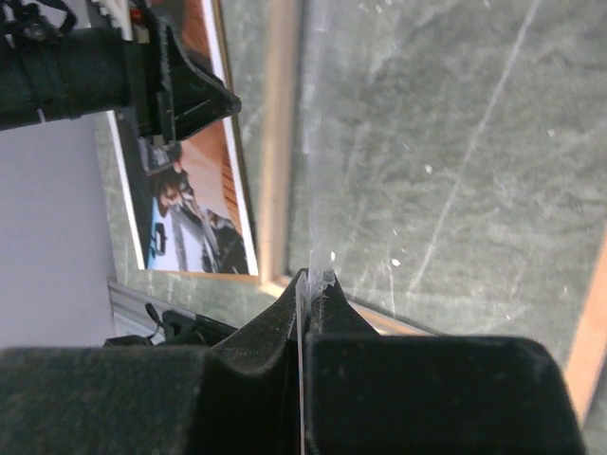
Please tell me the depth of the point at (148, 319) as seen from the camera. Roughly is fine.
74 centimetres.
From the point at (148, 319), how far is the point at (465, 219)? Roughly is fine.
59 centimetres.
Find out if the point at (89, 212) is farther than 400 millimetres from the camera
Yep.
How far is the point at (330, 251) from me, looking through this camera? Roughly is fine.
44 centimetres.
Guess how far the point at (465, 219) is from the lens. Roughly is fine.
34 centimetres.
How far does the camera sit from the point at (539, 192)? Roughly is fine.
29 centimetres.
